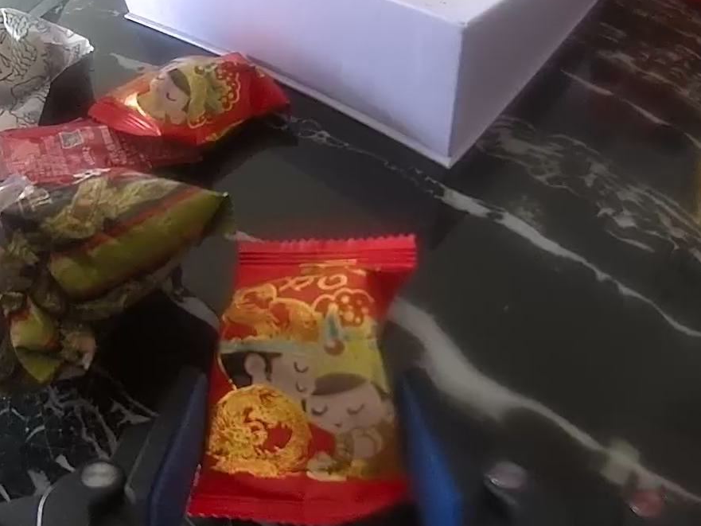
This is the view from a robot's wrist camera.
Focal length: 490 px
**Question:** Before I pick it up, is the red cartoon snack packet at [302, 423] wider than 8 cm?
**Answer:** nope

